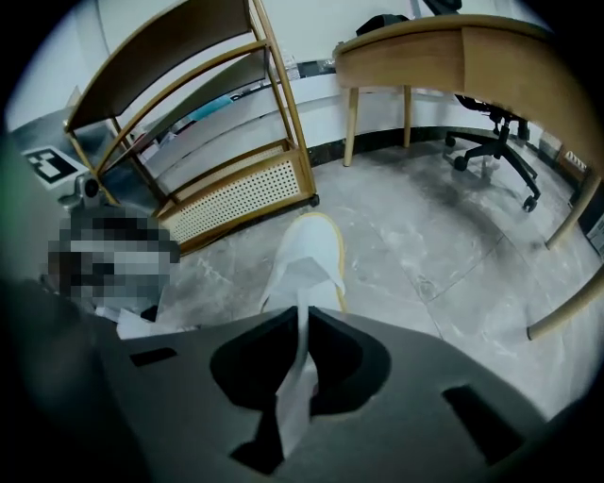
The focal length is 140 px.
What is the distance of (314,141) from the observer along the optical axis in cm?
56.4

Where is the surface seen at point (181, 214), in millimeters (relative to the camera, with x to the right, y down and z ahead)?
(-374, -70, 349)

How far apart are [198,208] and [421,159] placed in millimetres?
915

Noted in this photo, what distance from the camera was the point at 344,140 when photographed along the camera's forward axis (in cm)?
58.1

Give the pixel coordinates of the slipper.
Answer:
(308,249)

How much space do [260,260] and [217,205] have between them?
0.206 m

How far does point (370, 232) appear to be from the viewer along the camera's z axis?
34.6 cm

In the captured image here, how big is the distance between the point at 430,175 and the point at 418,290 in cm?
48.3

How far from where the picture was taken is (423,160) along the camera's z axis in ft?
1.647

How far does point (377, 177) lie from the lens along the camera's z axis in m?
0.486

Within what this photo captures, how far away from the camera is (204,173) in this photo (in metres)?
0.523

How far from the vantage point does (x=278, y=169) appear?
1.160 feet

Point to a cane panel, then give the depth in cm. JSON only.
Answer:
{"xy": [241, 192], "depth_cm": 36.4}

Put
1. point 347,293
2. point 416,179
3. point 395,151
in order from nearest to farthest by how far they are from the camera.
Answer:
point 347,293 < point 416,179 < point 395,151

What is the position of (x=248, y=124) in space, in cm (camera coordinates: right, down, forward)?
(-22.2, -44.3, 45.0)

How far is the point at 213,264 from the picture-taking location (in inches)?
16.05

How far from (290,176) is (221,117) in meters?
0.401

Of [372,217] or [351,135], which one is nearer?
[372,217]

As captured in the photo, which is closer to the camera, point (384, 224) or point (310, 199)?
point (384, 224)
